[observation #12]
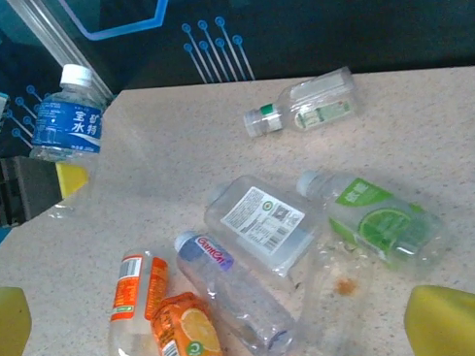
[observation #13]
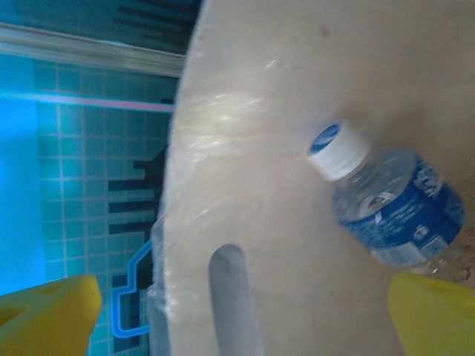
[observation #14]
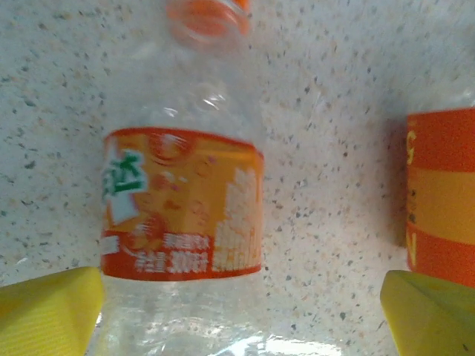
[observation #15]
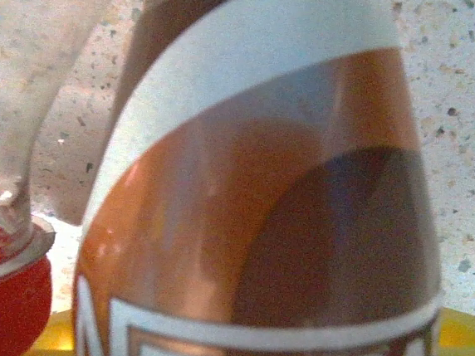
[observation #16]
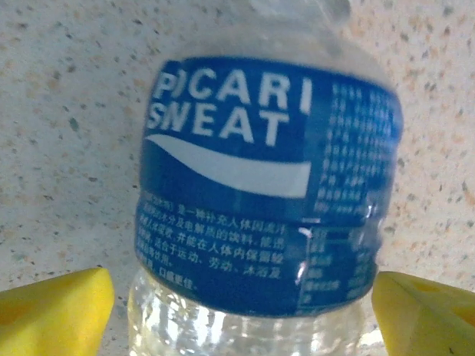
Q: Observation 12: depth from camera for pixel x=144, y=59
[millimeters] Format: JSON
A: {"value_mm": 782}
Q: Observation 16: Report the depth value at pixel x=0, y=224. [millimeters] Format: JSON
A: {"value_mm": 123}
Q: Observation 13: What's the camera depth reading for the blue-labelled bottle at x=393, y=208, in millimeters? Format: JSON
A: {"value_mm": 163}
